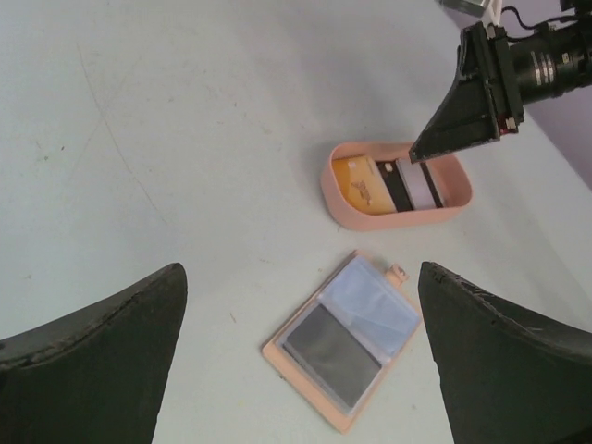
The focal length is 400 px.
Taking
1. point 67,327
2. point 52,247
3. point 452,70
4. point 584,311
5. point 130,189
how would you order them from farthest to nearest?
1. point 452,70
2. point 584,311
3. point 130,189
4. point 52,247
5. point 67,327

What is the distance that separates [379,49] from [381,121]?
16.4 centimetres

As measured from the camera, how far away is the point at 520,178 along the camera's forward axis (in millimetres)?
598

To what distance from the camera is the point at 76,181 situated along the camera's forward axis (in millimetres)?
389

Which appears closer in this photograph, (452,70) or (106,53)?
(106,53)

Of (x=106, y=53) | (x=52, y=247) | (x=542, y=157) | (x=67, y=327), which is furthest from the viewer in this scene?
(x=542, y=157)

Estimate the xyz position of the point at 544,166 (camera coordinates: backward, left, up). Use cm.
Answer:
(-63.2, -40.4, 9.0)

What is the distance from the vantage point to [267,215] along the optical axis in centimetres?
43.4

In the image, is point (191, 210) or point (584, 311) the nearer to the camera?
point (191, 210)

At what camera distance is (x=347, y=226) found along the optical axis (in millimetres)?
445

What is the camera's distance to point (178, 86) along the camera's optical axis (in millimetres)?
484

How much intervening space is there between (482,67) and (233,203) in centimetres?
27.0

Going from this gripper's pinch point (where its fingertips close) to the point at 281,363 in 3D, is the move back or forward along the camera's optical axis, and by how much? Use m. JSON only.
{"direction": "forward", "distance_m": 0.208}

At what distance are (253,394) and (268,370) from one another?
2.4 centimetres

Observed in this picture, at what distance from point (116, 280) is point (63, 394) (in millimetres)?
306

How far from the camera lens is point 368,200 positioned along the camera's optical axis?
455mm

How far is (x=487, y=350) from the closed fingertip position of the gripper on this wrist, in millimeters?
72

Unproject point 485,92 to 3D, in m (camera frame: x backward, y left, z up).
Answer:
(-0.344, -0.167, 0.114)

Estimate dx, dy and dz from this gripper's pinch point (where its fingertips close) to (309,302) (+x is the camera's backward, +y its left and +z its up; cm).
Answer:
(-24.7, -1.1, -6.2)

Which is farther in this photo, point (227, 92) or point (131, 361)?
point (227, 92)

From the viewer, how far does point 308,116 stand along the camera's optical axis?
52.4 cm

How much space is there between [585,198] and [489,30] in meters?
0.44

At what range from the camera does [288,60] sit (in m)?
0.57

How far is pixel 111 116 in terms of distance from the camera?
43.6cm

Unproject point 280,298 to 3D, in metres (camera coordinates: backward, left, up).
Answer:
(-0.394, 0.015, -0.075)

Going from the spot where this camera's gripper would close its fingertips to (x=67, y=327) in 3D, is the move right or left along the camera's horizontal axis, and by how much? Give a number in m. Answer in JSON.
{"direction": "left", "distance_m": 0.052}

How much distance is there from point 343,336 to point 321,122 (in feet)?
0.92
